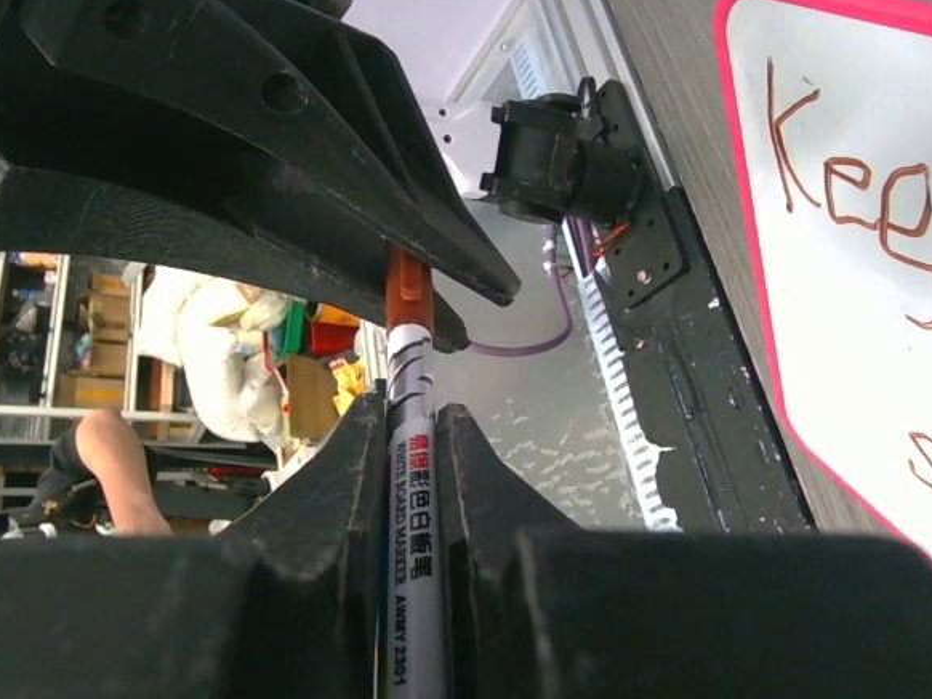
hand lateral shift for the whiteboard at column 926, row 113 (centimeters; use signs: + is left): -14
